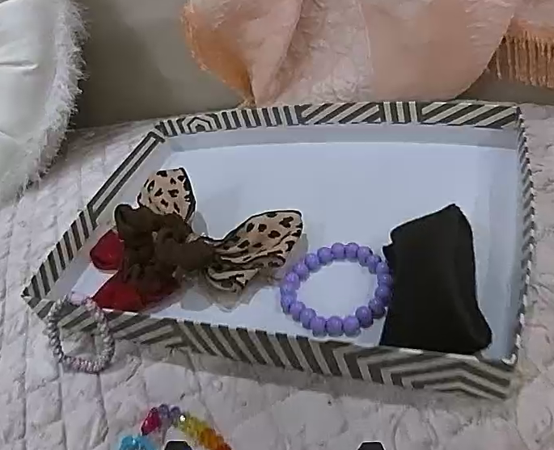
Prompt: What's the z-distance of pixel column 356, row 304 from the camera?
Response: Roughly 28.2 centimeters.

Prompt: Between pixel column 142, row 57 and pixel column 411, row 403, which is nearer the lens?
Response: Pixel column 411, row 403.

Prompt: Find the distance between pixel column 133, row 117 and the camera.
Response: Roughly 66.8 centimeters.

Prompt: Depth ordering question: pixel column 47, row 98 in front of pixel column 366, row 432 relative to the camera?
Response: No.

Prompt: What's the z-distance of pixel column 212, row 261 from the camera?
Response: Roughly 31.9 centimeters.

